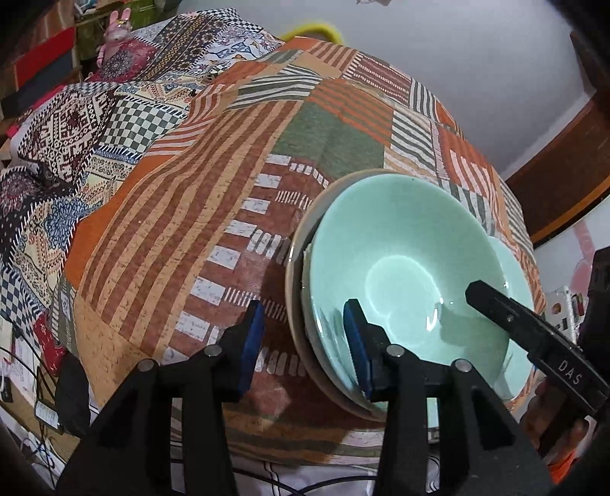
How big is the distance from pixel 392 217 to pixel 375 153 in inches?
4.78

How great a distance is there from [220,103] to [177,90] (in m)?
0.148

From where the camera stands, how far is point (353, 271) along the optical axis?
0.445 feet

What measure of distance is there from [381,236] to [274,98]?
8.52 inches

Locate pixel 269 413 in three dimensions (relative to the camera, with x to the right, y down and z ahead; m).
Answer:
(-0.020, 0.093, 0.105)

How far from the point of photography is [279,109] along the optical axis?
0.224 m

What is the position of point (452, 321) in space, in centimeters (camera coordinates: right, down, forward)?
(10.6, 5.4, 13.8)

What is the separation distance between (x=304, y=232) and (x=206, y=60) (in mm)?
666

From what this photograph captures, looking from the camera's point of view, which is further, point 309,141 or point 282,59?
point 282,59

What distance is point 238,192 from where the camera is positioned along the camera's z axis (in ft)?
0.554

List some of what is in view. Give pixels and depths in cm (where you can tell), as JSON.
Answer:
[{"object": "wall", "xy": [457, 57]}, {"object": "mint green bowl", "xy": [403, 267], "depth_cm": 15.2}]

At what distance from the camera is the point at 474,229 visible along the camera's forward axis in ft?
0.447

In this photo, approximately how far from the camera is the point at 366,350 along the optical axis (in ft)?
0.248

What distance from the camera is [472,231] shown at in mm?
137

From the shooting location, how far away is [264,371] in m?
0.116

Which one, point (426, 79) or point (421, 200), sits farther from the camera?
point (426, 79)

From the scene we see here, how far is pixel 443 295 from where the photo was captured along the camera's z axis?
0.488 feet

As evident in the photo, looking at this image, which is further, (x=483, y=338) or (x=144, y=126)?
(x=144, y=126)
